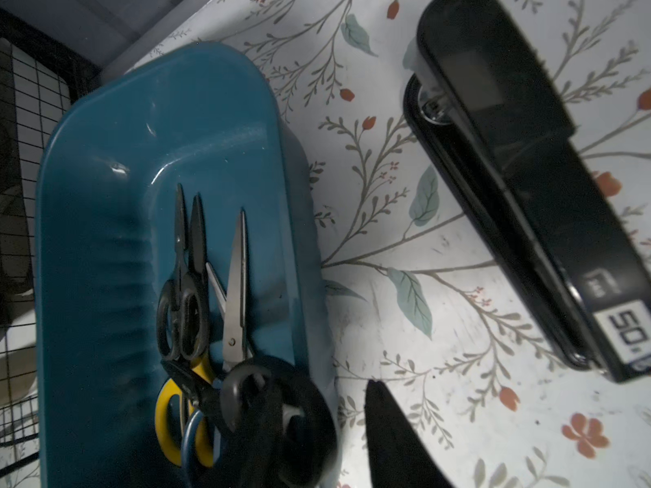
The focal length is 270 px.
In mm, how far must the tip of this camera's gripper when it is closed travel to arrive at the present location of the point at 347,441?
88

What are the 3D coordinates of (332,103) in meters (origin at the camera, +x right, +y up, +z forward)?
(0.004, 0.082, 0.170)

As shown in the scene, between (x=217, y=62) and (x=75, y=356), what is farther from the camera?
(x=75, y=356)

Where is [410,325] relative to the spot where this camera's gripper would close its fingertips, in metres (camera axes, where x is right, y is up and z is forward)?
(0.041, 0.007, 0.056)

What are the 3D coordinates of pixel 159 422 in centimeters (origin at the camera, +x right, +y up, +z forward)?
(-11.4, -11.4, 19.0)

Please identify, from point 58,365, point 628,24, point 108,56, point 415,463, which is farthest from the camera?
point 108,56

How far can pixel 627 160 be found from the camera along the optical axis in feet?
0.40

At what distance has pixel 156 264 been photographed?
214mm

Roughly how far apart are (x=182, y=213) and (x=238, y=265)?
0.210 feet

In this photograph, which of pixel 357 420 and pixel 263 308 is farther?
pixel 263 308

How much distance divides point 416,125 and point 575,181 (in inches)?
3.07

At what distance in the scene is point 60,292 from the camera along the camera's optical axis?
16.5cm

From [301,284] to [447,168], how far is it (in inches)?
3.74

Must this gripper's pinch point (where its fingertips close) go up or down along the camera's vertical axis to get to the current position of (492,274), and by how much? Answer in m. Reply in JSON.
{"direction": "up", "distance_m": 0.035}

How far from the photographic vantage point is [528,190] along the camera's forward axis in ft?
0.31

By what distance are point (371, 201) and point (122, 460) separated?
0.687 ft

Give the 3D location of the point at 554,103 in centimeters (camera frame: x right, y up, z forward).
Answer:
(7.3, 4.2, 8.6)

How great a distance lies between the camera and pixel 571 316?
0.10 m

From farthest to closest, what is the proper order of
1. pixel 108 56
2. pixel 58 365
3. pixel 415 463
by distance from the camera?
pixel 108 56 → pixel 58 365 → pixel 415 463

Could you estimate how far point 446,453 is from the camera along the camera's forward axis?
144 mm

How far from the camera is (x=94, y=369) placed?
170mm

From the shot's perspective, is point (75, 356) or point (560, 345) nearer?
point (560, 345)

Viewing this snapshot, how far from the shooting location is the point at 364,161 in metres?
0.16

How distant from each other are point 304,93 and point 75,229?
6.70 inches

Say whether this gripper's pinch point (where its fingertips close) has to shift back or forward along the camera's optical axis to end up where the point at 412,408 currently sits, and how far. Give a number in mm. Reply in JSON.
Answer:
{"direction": "forward", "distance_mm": 55}

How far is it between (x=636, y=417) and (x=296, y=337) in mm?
153

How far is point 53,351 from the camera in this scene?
0.16 m
